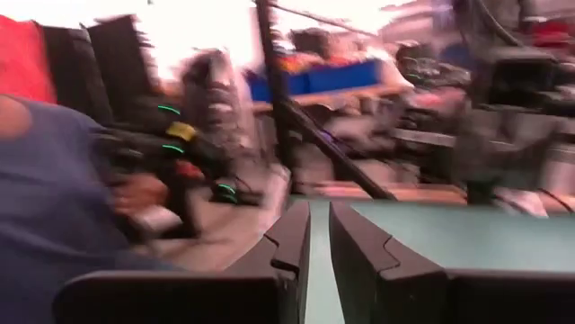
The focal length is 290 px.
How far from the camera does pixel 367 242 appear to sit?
0.071 metres

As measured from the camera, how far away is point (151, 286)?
0.034 meters

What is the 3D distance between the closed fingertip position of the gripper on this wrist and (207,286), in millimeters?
78

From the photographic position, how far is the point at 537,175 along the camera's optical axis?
0.792ft

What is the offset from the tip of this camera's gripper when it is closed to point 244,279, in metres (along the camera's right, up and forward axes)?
(-0.016, 0.005, -0.074)

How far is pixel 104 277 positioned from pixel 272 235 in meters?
0.044

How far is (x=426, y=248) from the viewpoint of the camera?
0.423 metres

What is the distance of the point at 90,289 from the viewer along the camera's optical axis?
34 mm

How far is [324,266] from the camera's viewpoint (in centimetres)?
41.6

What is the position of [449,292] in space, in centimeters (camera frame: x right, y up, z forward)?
(2.1, -1.7, 3.9)

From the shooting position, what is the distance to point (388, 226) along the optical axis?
0.501 metres

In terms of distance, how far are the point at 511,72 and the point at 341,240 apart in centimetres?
27.9

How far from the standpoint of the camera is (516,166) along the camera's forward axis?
0.242m

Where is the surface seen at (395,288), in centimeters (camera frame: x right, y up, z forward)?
(2.0, -2.3, 5.4)

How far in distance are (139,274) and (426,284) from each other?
41 millimetres

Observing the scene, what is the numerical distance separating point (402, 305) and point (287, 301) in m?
0.022

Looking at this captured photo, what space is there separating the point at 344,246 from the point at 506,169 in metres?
0.232

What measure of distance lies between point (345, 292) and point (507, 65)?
28.6 centimetres

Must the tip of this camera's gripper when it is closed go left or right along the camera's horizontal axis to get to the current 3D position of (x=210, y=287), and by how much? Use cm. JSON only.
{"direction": "left", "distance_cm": 2.0}

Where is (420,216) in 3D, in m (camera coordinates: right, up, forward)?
(0.234, -0.095, 0.523)

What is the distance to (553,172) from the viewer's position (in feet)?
0.783
